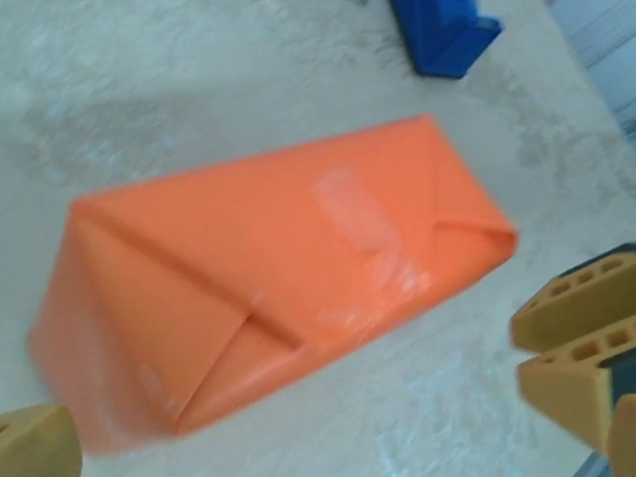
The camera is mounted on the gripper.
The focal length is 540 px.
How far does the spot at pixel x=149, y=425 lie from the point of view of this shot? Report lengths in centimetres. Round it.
15 cm

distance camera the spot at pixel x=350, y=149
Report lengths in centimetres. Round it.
20 cm

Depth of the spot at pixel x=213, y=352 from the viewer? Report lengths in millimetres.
145 mm

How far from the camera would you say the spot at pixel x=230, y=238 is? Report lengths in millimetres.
159 mm

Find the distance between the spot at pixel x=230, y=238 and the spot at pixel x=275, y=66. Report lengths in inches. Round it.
11 in

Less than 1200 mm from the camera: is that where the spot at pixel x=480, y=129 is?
Yes

